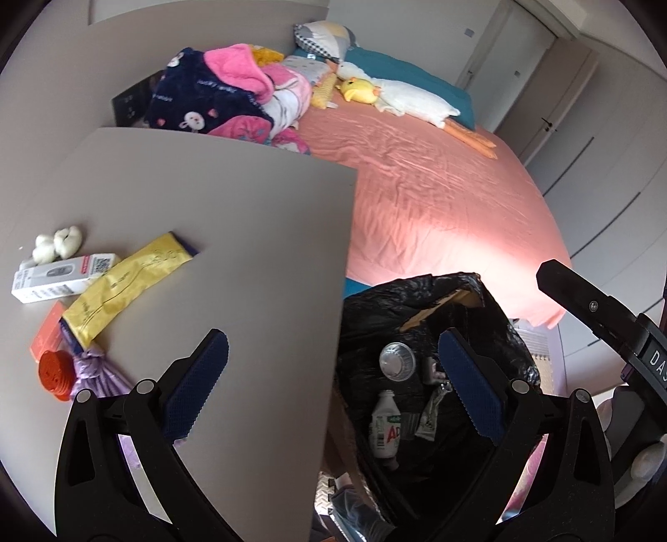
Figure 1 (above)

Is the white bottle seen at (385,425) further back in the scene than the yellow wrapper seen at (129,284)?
yes
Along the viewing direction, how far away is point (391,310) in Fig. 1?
38.4cm
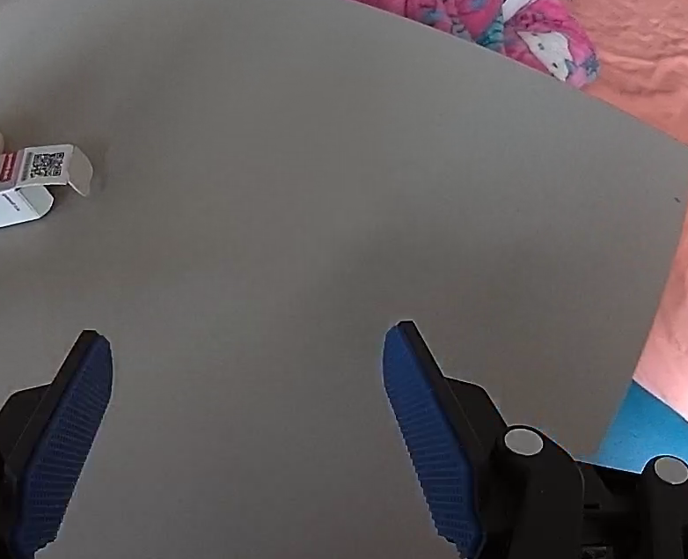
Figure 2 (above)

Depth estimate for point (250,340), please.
19.7cm
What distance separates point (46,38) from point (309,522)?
33.7cm
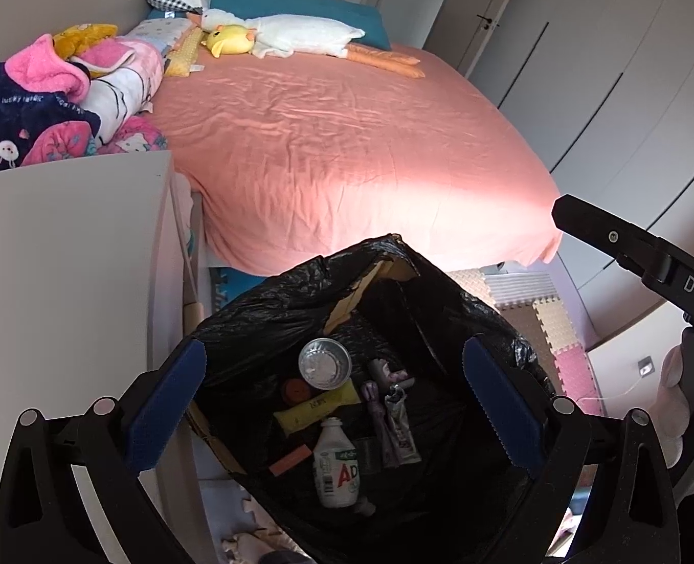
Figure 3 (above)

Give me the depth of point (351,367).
50.6cm
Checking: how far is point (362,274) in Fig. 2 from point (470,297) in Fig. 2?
4.3cm
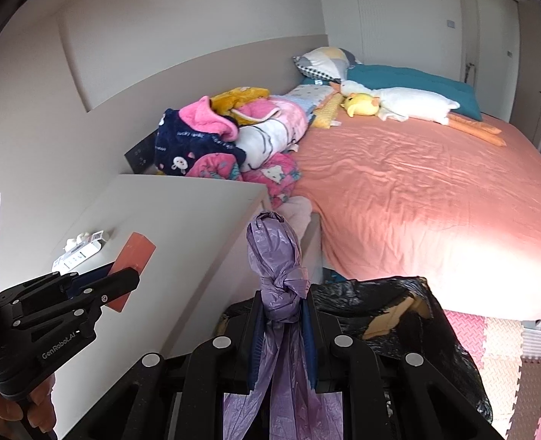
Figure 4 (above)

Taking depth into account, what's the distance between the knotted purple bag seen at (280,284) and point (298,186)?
67.8cm
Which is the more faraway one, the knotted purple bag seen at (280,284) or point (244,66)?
point (244,66)
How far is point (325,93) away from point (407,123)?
52.5cm
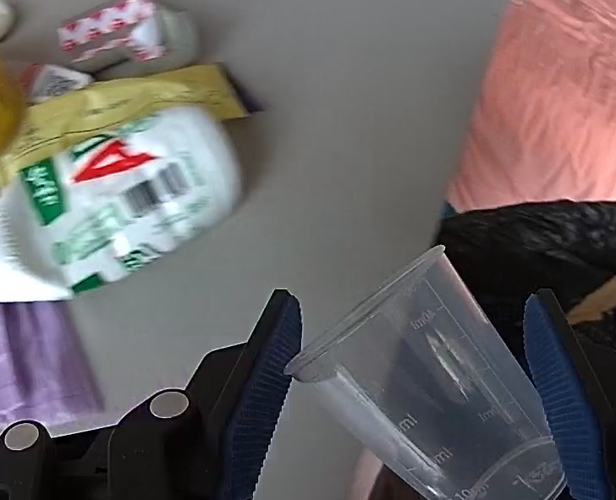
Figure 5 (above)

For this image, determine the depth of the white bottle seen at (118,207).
19.9cm
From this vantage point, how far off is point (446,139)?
27.4cm
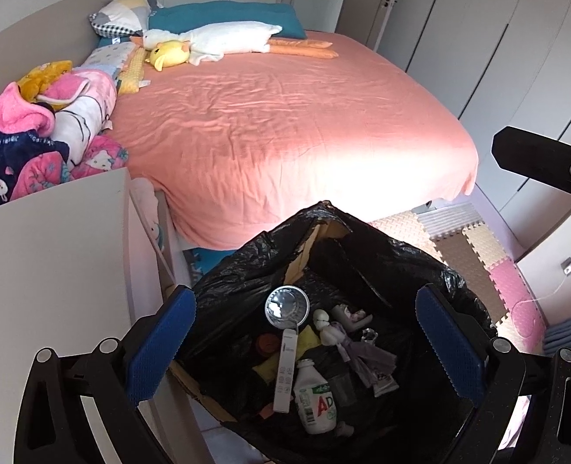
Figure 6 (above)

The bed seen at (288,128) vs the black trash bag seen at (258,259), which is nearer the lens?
the black trash bag
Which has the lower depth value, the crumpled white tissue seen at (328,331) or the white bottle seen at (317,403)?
the white bottle
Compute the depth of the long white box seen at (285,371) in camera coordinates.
39.9cm
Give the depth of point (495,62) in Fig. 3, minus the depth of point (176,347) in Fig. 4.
164.4cm
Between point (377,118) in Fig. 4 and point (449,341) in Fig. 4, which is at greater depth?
point (377,118) in Fig. 4
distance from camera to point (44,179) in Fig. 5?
20.3cm
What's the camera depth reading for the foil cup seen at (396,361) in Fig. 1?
48.2cm
